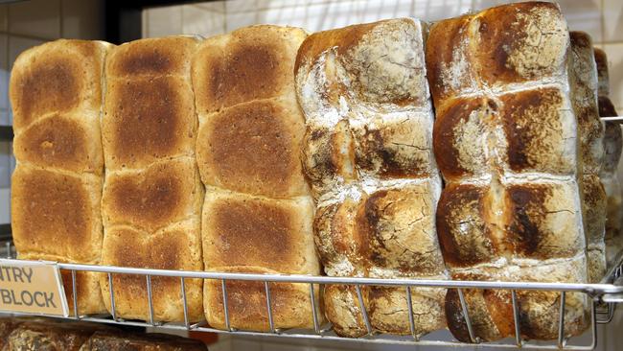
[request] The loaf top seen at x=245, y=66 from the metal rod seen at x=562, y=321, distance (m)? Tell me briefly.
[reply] Somewhere around 0.53 m.
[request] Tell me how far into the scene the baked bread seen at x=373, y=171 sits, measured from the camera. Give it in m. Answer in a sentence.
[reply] It's 1.39 m away.
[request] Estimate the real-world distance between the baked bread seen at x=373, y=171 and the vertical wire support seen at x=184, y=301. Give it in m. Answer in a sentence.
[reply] It comes to 0.31 m.
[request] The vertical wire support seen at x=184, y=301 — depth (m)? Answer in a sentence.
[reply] That's 1.50 m.
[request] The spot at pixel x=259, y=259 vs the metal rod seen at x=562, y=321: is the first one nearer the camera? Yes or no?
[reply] no
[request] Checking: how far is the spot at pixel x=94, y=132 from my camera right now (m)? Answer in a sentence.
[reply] I'd say 1.65 m.
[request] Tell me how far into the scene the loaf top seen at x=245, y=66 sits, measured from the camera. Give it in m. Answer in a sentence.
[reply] It's about 1.52 m away.
